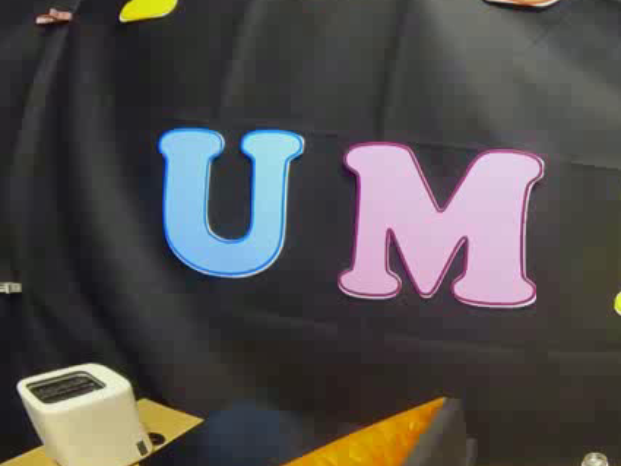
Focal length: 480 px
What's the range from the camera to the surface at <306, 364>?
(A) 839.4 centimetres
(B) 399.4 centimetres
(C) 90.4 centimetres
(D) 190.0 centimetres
C

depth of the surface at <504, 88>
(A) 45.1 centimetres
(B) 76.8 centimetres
B

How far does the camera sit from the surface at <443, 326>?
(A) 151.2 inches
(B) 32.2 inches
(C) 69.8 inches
B

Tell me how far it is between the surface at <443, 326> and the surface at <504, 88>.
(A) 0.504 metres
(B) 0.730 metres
A

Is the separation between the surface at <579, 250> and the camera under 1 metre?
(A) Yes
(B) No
A

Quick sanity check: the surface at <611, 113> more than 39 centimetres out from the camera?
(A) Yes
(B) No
A

